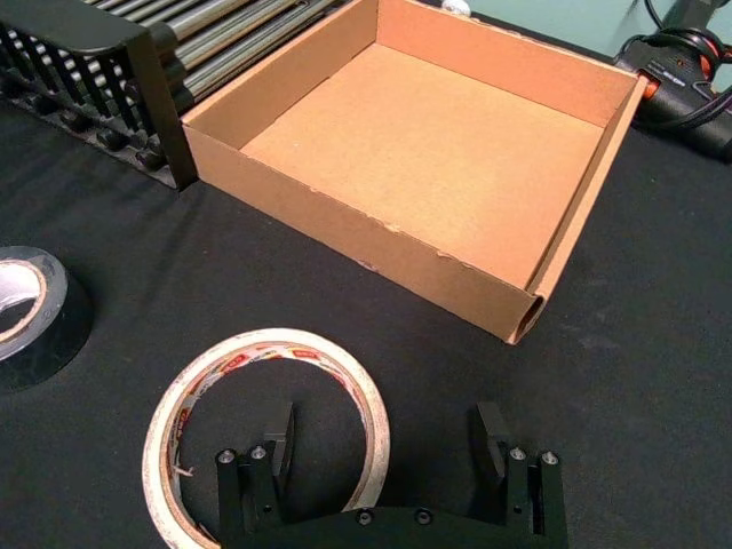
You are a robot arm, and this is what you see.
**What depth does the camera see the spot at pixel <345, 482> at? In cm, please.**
17.2 cm

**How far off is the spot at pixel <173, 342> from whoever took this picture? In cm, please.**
20.2 cm

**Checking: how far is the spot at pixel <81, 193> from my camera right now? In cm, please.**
25.3 cm

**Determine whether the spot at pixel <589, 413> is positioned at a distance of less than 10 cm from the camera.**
no

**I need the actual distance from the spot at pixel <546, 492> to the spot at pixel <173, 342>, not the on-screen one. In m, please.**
0.162 m

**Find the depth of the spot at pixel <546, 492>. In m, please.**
0.144 m

